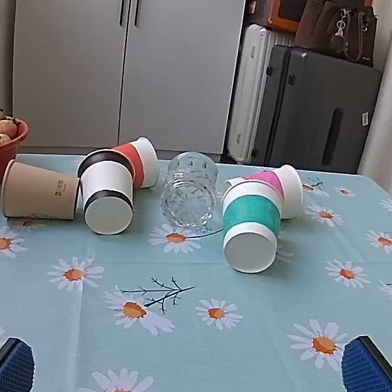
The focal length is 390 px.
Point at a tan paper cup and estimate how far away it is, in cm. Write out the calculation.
Position in the image: (37, 198)
Endpoints: (36, 219), (41, 167)
Size in pixels = √((41 − 36)² + (219 − 167)²) = 52 px
True size ≈ 6.0 cm
Depth = focal length × true size / size in pixels = 390 × 6.0 / 52 = 45.0 cm
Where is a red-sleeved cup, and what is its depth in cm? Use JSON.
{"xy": [139, 156], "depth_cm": 51.0}
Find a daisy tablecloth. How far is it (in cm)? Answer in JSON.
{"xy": [75, 335], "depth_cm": 30.3}
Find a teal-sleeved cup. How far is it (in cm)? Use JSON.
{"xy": [249, 228], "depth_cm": 38.5}
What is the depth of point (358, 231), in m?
0.53
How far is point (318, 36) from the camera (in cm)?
121.1
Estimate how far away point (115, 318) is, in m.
0.33
